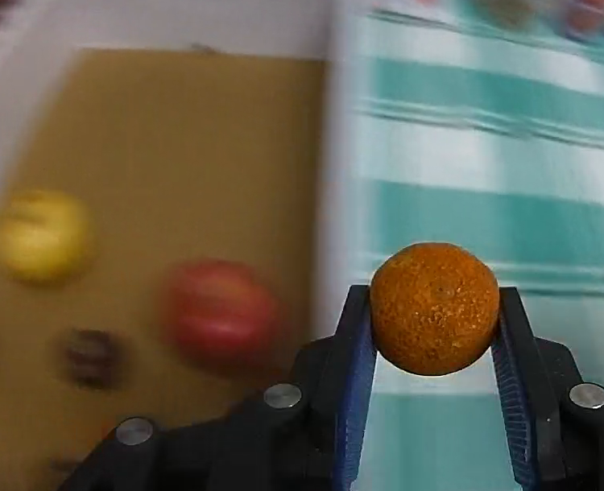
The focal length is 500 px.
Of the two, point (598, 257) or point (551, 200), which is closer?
point (598, 257)

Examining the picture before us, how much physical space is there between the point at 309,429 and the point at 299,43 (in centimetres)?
44.8

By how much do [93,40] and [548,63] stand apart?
1.748 feet

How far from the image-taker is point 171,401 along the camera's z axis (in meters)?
0.29

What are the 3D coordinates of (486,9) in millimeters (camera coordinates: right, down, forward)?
(231, -307, 560)

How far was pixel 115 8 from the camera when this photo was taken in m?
0.45

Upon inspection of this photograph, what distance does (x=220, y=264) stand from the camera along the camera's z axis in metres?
0.29

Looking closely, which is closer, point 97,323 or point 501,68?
point 97,323

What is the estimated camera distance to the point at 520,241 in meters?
0.37

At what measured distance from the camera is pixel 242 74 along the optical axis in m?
0.47

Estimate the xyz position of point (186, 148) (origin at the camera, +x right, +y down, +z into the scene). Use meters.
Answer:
(-0.100, -0.078, 0.410)

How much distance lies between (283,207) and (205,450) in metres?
0.30

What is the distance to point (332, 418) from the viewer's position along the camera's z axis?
8.1 cm

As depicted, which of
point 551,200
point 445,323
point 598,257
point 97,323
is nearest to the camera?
point 445,323

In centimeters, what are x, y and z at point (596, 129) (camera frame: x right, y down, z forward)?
(30.8, -11.8, 44.8)

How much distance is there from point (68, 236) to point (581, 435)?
32.1 centimetres

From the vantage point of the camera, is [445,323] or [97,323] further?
[97,323]

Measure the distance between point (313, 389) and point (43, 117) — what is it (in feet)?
1.46

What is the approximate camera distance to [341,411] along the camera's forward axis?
82mm

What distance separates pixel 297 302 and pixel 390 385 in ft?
0.27

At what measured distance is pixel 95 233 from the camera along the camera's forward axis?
0.36 m

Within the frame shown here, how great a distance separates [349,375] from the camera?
3.62 inches

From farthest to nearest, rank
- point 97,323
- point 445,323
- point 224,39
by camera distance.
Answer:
point 224,39 > point 97,323 > point 445,323
